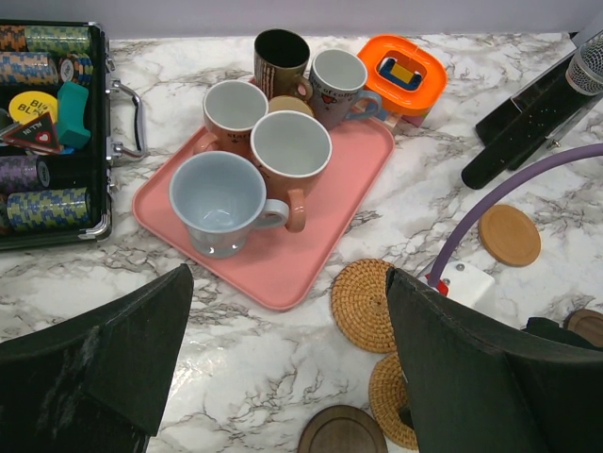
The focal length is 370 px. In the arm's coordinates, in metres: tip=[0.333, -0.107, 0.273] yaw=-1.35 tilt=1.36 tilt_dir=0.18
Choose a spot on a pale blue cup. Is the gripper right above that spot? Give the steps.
Pale blue cup: pixel (220, 203)
Spot straight below the gripper: (248, 364)
Offset right in the image ≈ -0.042 m
Offset up in the image ≈ 0.155 m
Image right, in the arm's axes = (cos(yaw), sin(yaw)) = (cos(-1.35), sin(-1.35)) = (0.219, -0.976)
Image up, in the arm's axes = (-sin(yaw), cos(yaw)) = (0.976, 0.219)
Move = offset right × image right + offset up × image up = -0.042 × (0.219, -0.976) + 0.155 × (0.976, 0.219) = (0.142, 0.075) m
New position = tip + move = (0.333, -0.107) + (0.142, 0.075) = (0.475, -0.032) m
Distance to move = √(0.142² + 0.075²) = 0.161 m
Lined up (within 0.02 m)? 0.161 ≥ 0.02, so no
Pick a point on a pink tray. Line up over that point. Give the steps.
Pink tray: pixel (277, 266)
Spot straight below the gripper: (248, 364)
Offset right in the image ≈ 0.026 m
Offset up in the image ≈ 0.105 m
Image right, in the arm's axes = (cos(yaw), sin(yaw)) = (cos(-1.35), sin(-1.35)) = (0.219, -0.976)
Image up, in the arm's axes = (-sin(yaw), cos(yaw)) = (0.976, 0.219)
Move = offset right × image right + offset up × image up = 0.026 × (0.219, -0.976) + 0.105 × (0.976, 0.219) = (0.108, -0.002) m
New position = tip + move = (0.333, -0.107) + (0.108, -0.002) = (0.441, -0.109) m
Distance to move = √(0.108² + (-0.002)²) = 0.108 m
Lined up before the move (within 0.02 m)? 0.108 ≥ 0.02, so no
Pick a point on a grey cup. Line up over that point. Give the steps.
Grey cup: pixel (337, 73)
Spot straight below the gripper: (248, 364)
Offset right in the image ≈ 0.082 m
Offset up in the image ≈ 0.335 m
Image right, in the arm's axes = (cos(yaw), sin(yaw)) = (cos(-1.35), sin(-1.35)) = (0.219, -0.976)
Image up, in the arm's axes = (-sin(yaw), cos(yaw)) = (0.976, 0.219)
Move = offset right × image right + offset up × image up = 0.082 × (0.219, -0.976) + 0.335 × (0.976, 0.219) = (0.345, -0.007) m
New position = tip + move = (0.333, -0.107) + (0.345, -0.007) = (0.678, -0.114) m
Distance to move = √(0.345² + (-0.007)²) = 0.345 m
Lined up before the move (within 0.02 m)? 0.345 ≥ 0.02, so no
